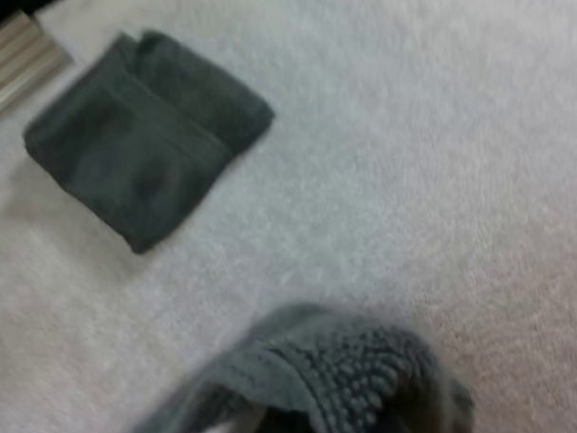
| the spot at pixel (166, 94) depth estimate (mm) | 457 |
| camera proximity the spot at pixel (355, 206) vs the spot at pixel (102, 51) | spot at pixel (355, 206) |
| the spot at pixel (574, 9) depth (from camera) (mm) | 452 |
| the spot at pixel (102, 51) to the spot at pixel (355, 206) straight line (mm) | 272 |
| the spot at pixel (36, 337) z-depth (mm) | 454 |
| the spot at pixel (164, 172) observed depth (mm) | 443 |
